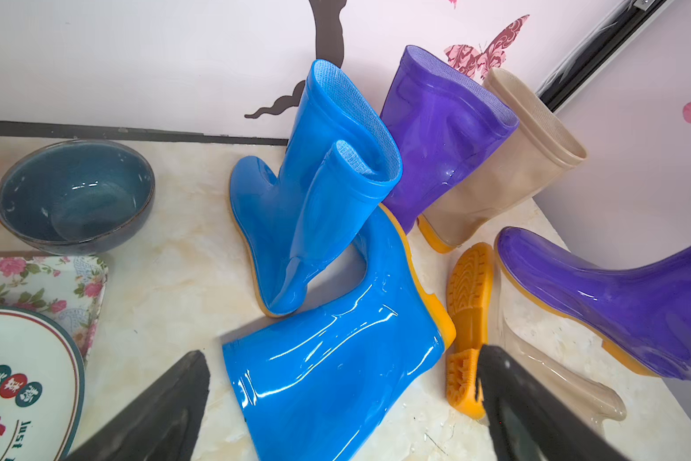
Question: quick check: the floral tray at pixel x=17, y=276 left or right of the tool tip
Reply in plain English.
Answer: Left for the floral tray at pixel x=17, y=276.

Question: to get to the printed plate at pixel x=4, y=382, which way does the gripper go and how far on each axis
Use m. Reply in plain English.
Answer: Estimate: 0.303 m left, 0.171 m down and 0.107 m forward.

Question: Compute the lateral displacement of the grey-blue bowl at pixel x=72, y=194 from the center of the fingertips. Use m. Reply in plain English.
Answer: Approximately 0.329 m left.

Question: Along the gripper's forward direction, how far do the fingertips have left to the grey-blue bowl at pixel x=72, y=194? Use m. Reply in plain English.
Answer: 0.267 m from the fingertips.

